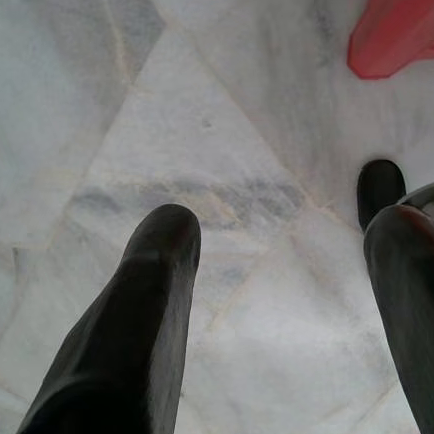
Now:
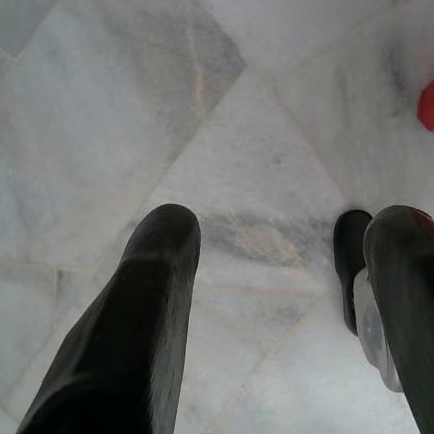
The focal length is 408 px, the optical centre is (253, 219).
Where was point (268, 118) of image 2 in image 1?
[194, 80]
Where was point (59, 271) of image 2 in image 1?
[14, 249]
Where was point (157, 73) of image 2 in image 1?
[76, 41]
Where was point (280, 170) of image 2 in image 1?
[211, 133]
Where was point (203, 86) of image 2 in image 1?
[124, 51]
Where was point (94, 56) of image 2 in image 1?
[10, 28]
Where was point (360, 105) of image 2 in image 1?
[286, 57]
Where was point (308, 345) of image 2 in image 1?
[255, 303]
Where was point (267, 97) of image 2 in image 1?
[190, 57]
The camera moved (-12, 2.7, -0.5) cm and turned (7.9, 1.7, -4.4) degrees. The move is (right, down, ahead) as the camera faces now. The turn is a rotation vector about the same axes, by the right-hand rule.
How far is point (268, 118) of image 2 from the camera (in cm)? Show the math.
In image 1: (194, 80)
Lens distortion: small
With the camera's turn undone = (194, 80) rotated by (-7.9, -1.7, 4.4) degrees = (192, 135)
Parallax in x = 192 - 268 = -76 px
Pixels from centre = 192 - 253 = -61 px
Depth = (focal length * move right - pixels from centre * move ahead) / parallax = (408 * (-12) - (-61) * (-0.5)) / (-76) = (-4896 - 30.5) / (-76) = -4926.5 / (-76) = 64.8 cm
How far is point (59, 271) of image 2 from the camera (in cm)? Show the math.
In image 1: (14, 249)
Lens distortion: small
With the camera's turn undone = (14, 249) rotated by (-7.9, -1.7, 4.4) degrees = (-11, 288)
Parallax in x = -11 - 59 = -70 px
Pixels from centre = -11 - 253 = -264 px
Depth = (focal length * move right - pixels from centre * move ahead) / parallax = (408 * (-12) - (-264) * (-0.5)) / (-70) = (-4896 - 132) / (-70) = -5028 / (-70) = 71.8 cm
